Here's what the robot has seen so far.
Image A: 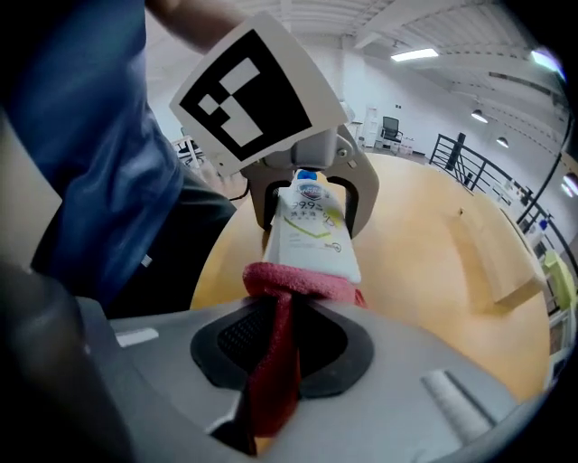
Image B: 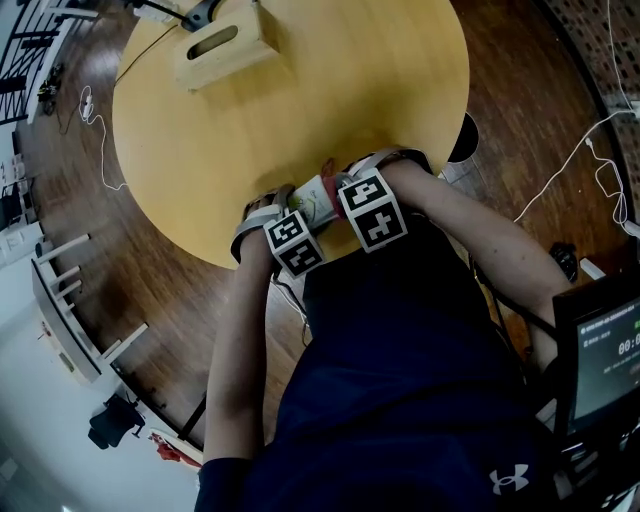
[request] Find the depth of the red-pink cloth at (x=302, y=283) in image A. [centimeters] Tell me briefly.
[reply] It's 8.3 centimetres away.
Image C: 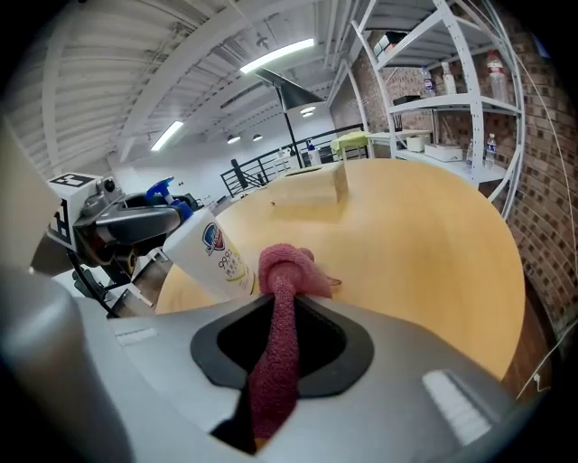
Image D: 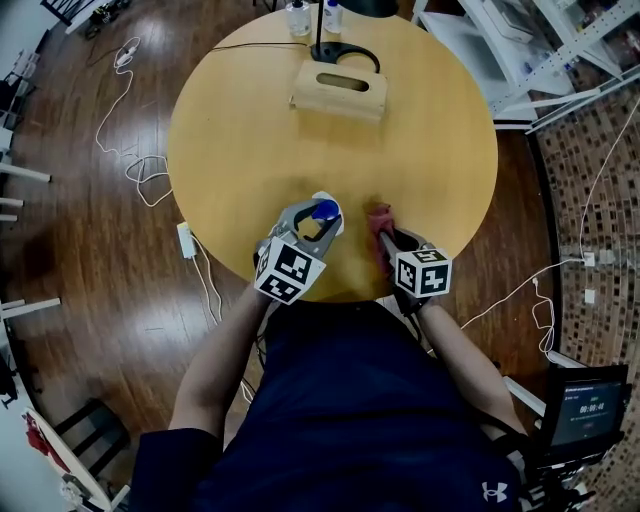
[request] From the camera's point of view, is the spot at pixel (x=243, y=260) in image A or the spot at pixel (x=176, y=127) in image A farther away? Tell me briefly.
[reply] The spot at pixel (x=176, y=127) in image A.
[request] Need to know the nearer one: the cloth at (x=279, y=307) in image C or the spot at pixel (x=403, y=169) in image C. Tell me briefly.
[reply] The nearer one is the cloth at (x=279, y=307) in image C.
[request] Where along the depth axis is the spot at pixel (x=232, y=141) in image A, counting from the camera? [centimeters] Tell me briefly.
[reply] It's about 7.0 centimetres away.
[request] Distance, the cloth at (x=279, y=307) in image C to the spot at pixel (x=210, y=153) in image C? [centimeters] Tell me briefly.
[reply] 600.1 centimetres
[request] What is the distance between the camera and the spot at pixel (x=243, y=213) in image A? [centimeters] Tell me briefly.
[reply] The depth is 24.3 centimetres.
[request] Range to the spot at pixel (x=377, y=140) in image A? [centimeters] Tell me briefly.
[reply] Roughly 304.8 centimetres from the viewpoint.
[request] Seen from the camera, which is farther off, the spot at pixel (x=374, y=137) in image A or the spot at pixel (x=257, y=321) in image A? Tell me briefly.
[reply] Farther: the spot at pixel (x=374, y=137) in image A
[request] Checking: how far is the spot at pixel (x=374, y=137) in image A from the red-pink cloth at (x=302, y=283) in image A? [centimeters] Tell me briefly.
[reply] Around 457.0 centimetres, point to point.
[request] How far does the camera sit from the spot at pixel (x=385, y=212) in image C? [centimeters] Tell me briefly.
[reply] It's roughly 23.7 centimetres from the lens.
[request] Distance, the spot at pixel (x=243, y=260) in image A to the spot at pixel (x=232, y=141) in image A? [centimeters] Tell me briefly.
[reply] I get 14.5 centimetres.
